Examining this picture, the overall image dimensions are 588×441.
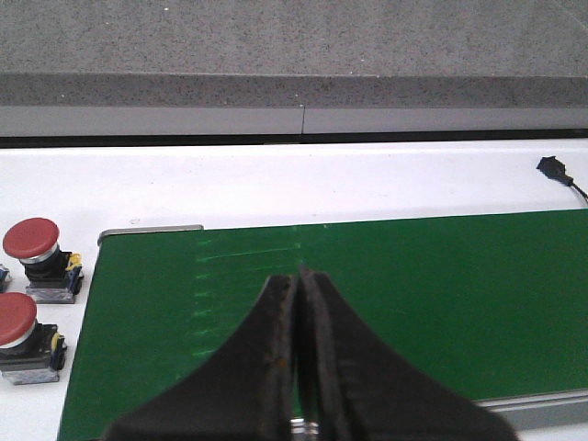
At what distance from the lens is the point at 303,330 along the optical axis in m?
0.11

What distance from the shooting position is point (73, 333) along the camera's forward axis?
365 mm

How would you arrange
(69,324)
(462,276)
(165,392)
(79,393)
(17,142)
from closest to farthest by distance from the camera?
(165,392) → (79,393) → (462,276) → (69,324) → (17,142)

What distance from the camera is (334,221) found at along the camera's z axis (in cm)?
46.2

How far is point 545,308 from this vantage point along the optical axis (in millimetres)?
324

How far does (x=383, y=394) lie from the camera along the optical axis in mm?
65

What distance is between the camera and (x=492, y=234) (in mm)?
370

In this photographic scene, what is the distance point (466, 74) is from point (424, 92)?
0.154ft

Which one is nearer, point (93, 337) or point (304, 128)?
point (93, 337)

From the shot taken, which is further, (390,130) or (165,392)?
(390,130)

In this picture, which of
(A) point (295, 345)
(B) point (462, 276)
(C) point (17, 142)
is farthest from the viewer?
(C) point (17, 142)

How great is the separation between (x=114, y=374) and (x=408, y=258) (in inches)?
8.64

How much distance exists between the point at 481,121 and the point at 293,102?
9.33 inches

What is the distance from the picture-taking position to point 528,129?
0.57 m

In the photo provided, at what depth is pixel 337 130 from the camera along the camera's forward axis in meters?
0.55

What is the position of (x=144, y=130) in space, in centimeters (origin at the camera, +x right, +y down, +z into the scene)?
(-17.3, -8.1, 52.1)

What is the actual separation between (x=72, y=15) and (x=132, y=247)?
34.8 cm

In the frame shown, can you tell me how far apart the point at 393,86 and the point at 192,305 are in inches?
12.65

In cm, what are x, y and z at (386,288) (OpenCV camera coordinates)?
(6.7, 6.4, 33.0)

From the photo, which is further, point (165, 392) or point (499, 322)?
point (499, 322)

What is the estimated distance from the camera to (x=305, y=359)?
103 millimetres

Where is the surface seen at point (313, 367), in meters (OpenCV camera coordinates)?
(0.004, 0.034, 0.091)
